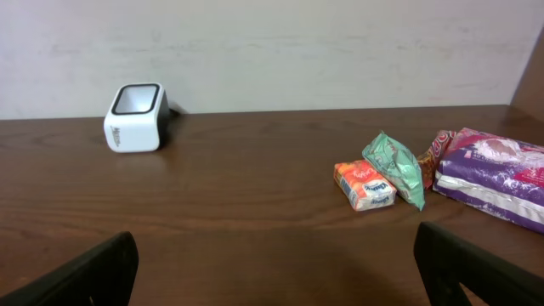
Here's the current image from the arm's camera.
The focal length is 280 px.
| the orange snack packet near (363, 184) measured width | 2.1 inches |
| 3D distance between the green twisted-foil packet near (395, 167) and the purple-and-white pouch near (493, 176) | 4.1 inches |
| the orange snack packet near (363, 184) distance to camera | 13.7 inches |
